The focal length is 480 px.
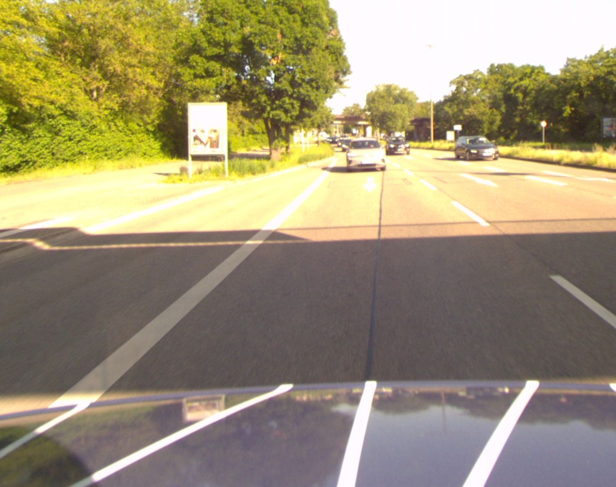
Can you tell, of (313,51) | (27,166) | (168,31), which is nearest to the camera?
(27,166)

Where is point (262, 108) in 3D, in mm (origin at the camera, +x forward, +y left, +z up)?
(31634, 2995, 9001)

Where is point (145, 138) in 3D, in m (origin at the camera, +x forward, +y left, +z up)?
(28.98, 9.41, 6.23)

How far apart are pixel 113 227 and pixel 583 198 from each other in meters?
10.2

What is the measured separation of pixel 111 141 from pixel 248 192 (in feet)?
39.7

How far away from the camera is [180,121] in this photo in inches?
1316

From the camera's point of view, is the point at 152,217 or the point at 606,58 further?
the point at 606,58

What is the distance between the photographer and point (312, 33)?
2451cm

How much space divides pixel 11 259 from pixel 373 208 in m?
6.84

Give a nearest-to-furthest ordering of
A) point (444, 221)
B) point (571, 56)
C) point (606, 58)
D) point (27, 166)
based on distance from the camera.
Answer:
1. point (444, 221)
2. point (27, 166)
3. point (606, 58)
4. point (571, 56)

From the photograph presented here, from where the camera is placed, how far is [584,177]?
581 inches

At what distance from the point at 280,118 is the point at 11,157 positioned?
13.1 metres

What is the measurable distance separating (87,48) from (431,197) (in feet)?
68.3

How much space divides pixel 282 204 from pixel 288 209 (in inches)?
39.6

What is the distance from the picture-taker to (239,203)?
1351 cm

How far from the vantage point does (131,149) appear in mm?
27274

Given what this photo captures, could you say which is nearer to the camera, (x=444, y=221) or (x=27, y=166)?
(x=444, y=221)

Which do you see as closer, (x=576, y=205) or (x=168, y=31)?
(x=576, y=205)

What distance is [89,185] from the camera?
18252mm

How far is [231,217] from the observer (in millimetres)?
11180

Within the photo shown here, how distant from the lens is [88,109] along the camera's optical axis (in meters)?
22.9

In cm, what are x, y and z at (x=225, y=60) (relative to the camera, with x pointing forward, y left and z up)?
(2585, 456, 1008)

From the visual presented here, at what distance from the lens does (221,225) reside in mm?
10199
